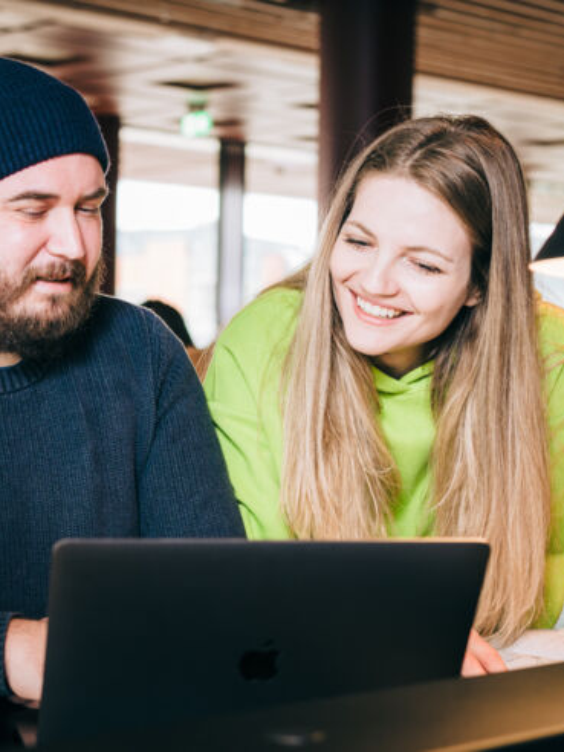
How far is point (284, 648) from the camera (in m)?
0.915
